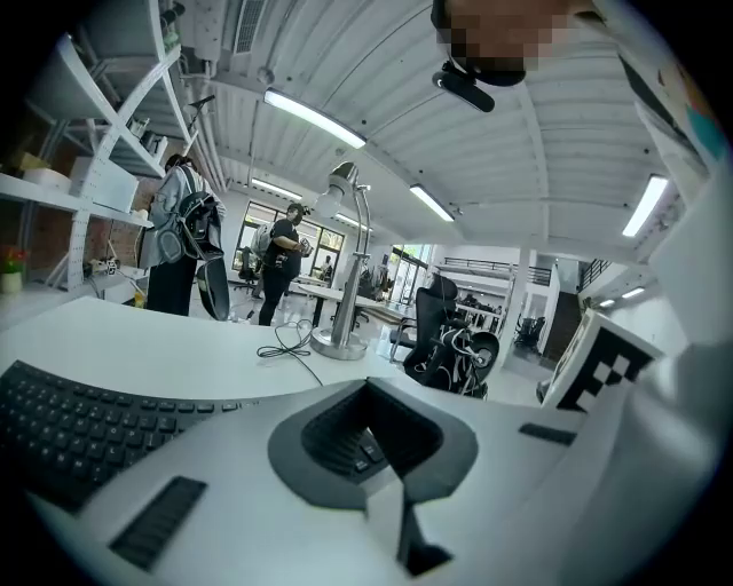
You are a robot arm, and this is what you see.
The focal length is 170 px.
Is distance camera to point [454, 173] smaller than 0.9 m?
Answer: no
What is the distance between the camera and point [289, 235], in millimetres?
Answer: 1783
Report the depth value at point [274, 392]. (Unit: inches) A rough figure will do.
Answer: 8
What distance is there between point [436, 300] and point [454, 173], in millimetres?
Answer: 2306
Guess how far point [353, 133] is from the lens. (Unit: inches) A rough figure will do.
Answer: 60
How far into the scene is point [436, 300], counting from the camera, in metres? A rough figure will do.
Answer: 1.32
